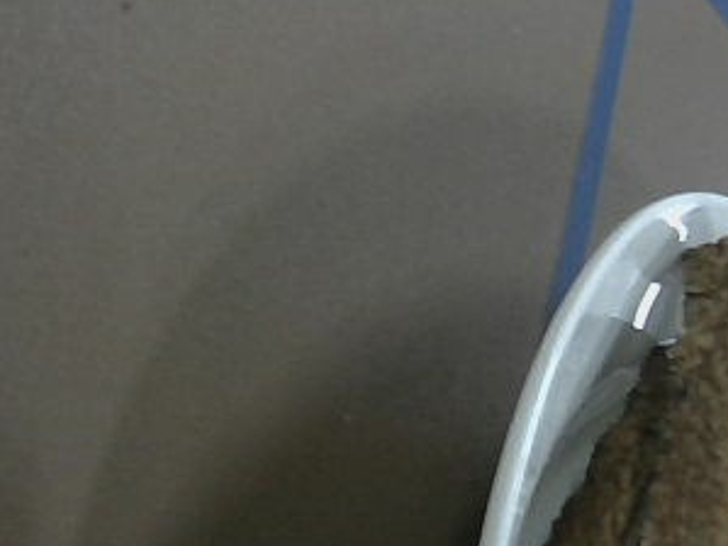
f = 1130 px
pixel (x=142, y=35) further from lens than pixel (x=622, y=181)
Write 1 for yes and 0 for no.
0
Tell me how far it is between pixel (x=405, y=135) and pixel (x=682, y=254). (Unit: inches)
roughly 2 inches
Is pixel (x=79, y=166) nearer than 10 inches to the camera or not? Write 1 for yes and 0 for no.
1
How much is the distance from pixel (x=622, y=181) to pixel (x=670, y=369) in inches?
The distance is about 3 inches.
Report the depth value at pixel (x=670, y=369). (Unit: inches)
I'd estimate 8 inches.
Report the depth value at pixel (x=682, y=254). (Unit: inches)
It's roughly 9 inches from the lens.
